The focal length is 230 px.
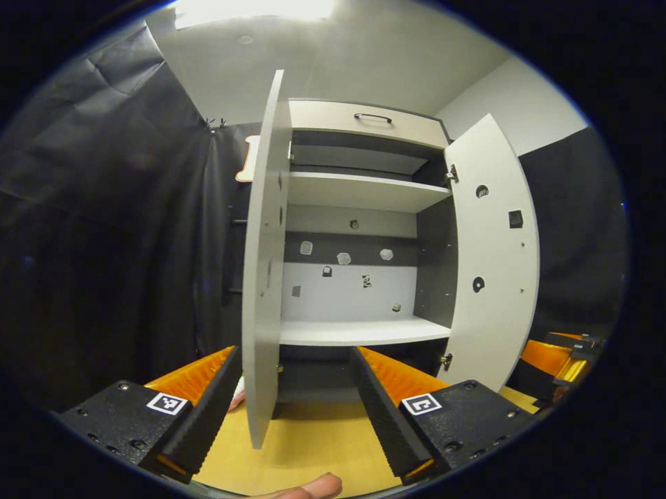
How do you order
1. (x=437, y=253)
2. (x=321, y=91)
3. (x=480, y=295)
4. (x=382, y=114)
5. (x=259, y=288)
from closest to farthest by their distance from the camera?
(x=259, y=288) < (x=480, y=295) < (x=382, y=114) < (x=437, y=253) < (x=321, y=91)

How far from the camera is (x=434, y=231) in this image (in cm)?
68.3

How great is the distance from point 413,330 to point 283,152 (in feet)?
1.971

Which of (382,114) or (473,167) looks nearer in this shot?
(473,167)

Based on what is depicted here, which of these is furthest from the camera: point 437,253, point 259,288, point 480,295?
point 437,253

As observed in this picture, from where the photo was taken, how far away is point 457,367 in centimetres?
43.1

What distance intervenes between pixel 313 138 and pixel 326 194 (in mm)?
193

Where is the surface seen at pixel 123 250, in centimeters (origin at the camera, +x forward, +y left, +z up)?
(39.1, 54.4, 0.0)

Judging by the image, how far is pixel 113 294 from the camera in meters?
0.342

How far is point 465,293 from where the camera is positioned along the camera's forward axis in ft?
1.577

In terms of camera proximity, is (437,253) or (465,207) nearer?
(465,207)

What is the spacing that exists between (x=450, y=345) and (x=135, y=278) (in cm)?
91.4

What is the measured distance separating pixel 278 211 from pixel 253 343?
0.239m

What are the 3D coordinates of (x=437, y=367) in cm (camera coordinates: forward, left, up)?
(52.1, -33.0, -38.9)

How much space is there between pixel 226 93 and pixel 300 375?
2173mm

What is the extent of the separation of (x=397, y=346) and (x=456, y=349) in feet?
1.198

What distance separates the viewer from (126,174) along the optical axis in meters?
0.355

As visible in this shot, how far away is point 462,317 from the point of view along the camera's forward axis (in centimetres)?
47.5

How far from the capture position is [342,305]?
772 mm

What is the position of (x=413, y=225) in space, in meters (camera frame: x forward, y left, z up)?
(0.817, -0.312, 0.104)

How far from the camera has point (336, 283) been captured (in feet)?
2.535

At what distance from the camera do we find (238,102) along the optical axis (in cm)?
128.8

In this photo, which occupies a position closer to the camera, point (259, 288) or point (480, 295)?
point (259, 288)
